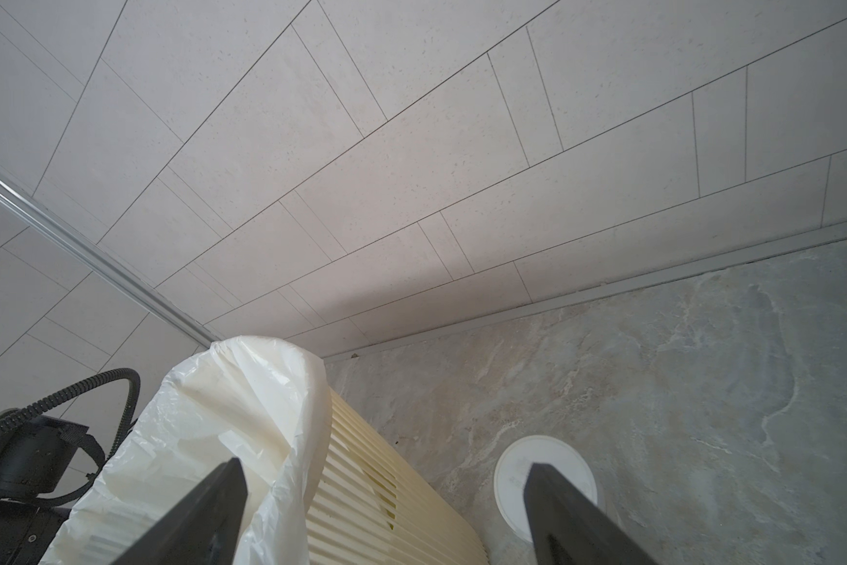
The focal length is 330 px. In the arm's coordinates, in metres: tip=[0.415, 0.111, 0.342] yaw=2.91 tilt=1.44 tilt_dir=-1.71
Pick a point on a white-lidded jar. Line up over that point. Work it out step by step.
White-lidded jar: at (514, 478)
Going straight down, the gripper lands: below the picture
Offset right in the picture ≈ -0.003 m
Offset up in the picture ≈ 0.066 m
Picture right, in the arm's axes = (cos(yaw), sin(yaw)) = (cos(2.91), sin(2.91)) = (-0.973, 0.230)
Picture up, in the arm's axes = (-sin(yaw), cos(yaw)) = (-0.230, -0.973)
Move = offset right × picture right + offset up × picture up = -0.003 × (-0.973, 0.230) + 0.066 × (-0.230, -0.973) = (-0.012, -0.065) m
New position = tip + move = (0.415, 0.111) + (-0.012, -0.065) = (0.403, 0.046) m
Length of the move = √((-0.012)² + (-0.065)²) = 0.066 m
Lined up to begin with (within 0.02 m)? 0.066 ≥ 0.02, so no
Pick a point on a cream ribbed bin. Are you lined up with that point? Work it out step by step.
Cream ribbed bin: at (374, 511)
Going straight down, the gripper lands: below the picture
Offset right in the picture ≈ -0.080 m
Offset up in the picture ≈ 0.045 m
Picture right, in the arm's axes = (cos(yaw), sin(yaw)) = (cos(2.91), sin(2.91)) = (-0.973, 0.230)
Picture up, in the arm's axes = (-sin(yaw), cos(yaw)) = (-0.230, -0.973)
Move = offset right × picture right + offset up × picture up = -0.080 × (-0.973, 0.230) + 0.045 × (-0.230, -0.973) = (0.067, -0.062) m
New position = tip + move = (0.415, 0.111) + (0.067, -0.062) = (0.482, 0.049) m
Length of the move = √(0.067² + (-0.062)²) = 0.091 m
Lined up (within 0.02 m)? 0.091 ≥ 0.02, so no
